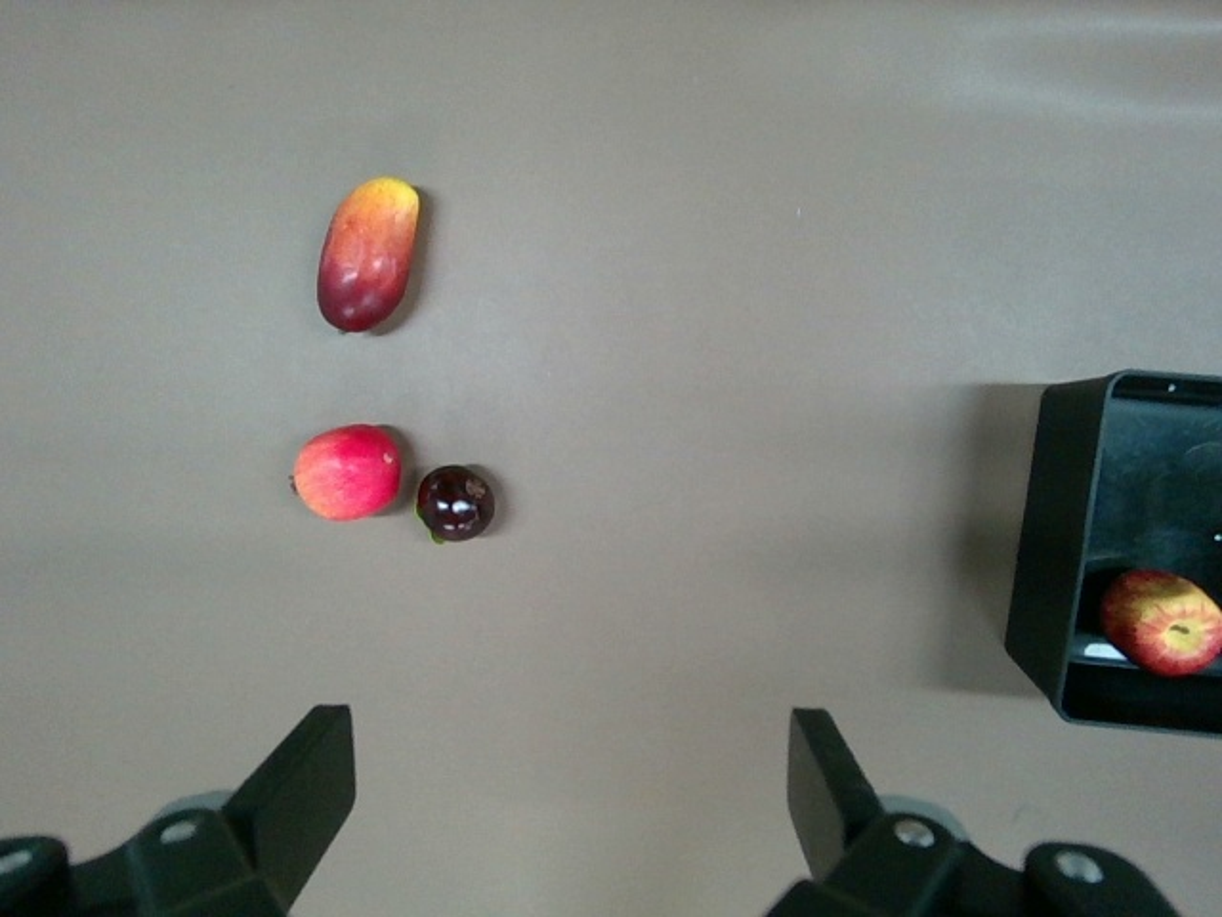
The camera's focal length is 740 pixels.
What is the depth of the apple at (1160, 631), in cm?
53.9
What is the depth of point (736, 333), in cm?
58.4
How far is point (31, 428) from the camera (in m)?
0.632
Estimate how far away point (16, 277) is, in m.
0.618
